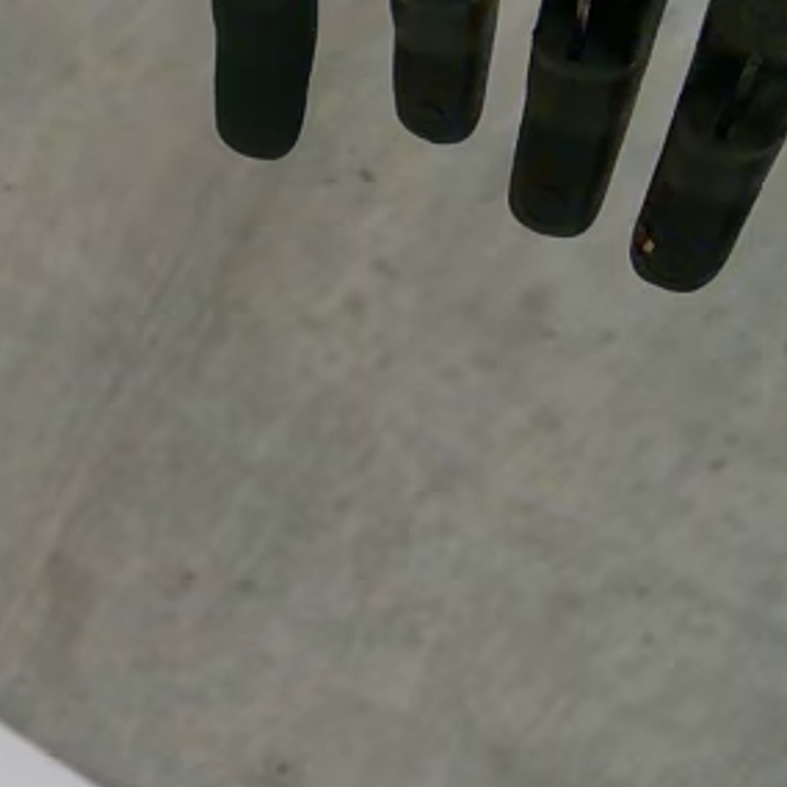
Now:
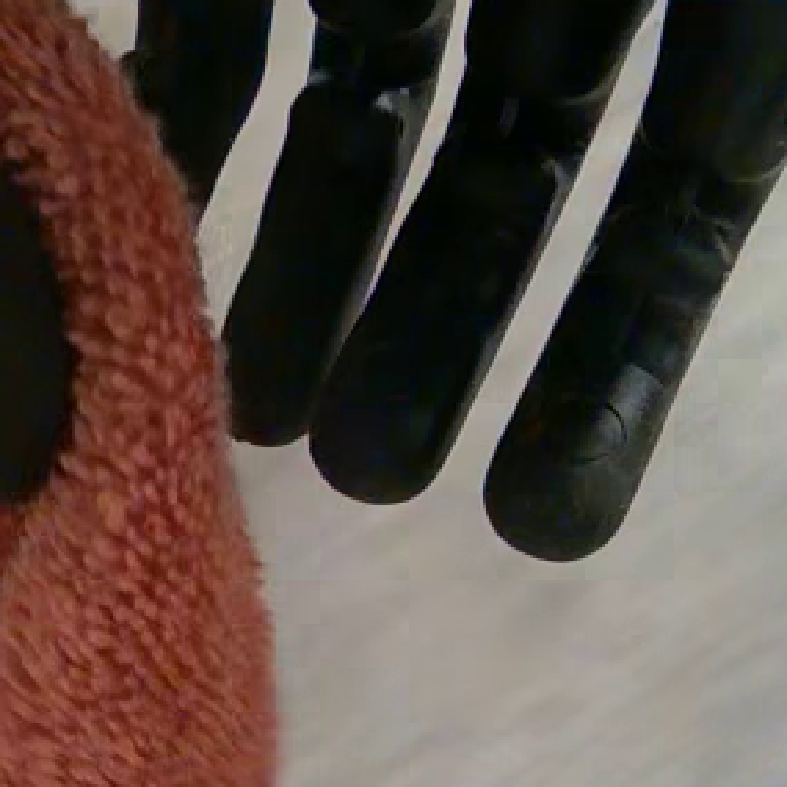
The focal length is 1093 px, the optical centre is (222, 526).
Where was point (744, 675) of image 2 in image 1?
[778, 268]
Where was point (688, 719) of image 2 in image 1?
[735, 323]
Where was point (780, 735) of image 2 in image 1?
out of view
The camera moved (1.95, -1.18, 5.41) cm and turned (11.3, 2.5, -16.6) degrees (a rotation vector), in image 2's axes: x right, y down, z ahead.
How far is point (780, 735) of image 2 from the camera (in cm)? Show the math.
Same point in image 1: out of view, so can't triangulate
Depth ≈ 56.3 cm
